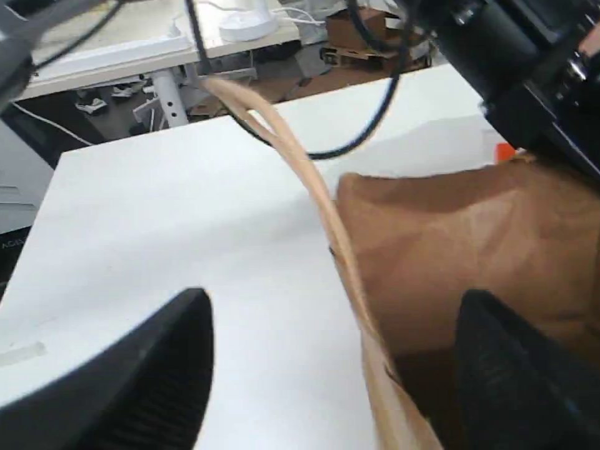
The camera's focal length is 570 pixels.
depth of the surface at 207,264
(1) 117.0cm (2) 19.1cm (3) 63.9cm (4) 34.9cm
(3)

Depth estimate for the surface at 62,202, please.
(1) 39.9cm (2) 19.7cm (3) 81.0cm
(3)

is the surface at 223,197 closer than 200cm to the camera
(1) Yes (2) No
(1)

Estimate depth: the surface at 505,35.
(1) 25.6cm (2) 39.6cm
(1)

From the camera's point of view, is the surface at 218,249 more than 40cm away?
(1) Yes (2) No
(1)

